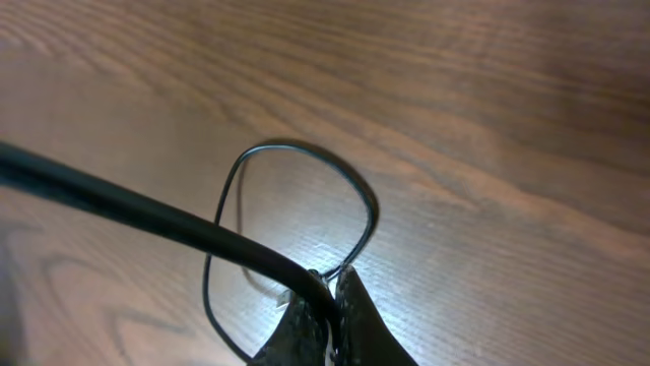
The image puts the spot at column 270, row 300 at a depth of 9.9 inches.
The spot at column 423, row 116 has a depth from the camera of 8.4 inches.
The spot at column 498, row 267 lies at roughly 7.7 inches from the camera.
